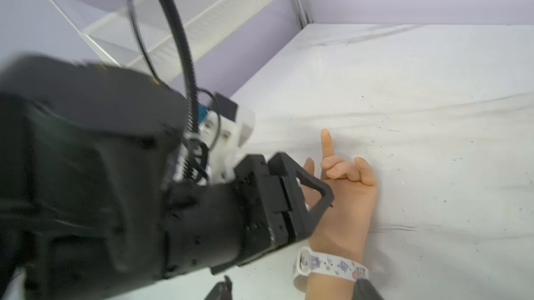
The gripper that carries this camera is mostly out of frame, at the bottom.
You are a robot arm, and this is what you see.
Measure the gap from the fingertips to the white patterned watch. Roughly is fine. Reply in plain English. The gap is 0.13 m.
